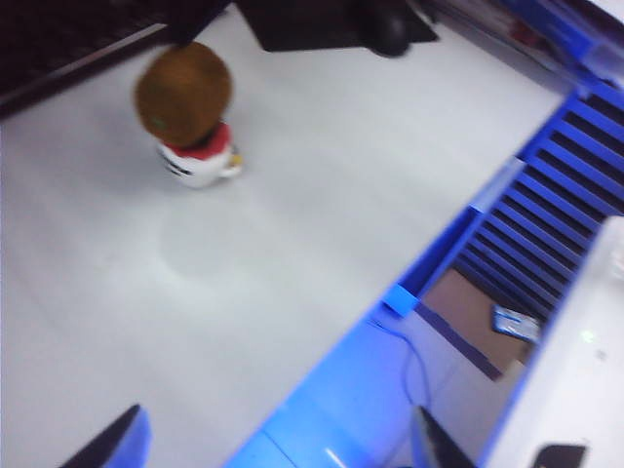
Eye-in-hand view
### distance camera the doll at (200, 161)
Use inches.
13 in.

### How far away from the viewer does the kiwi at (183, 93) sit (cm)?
27 cm.

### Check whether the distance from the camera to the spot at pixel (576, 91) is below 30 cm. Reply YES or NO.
NO.

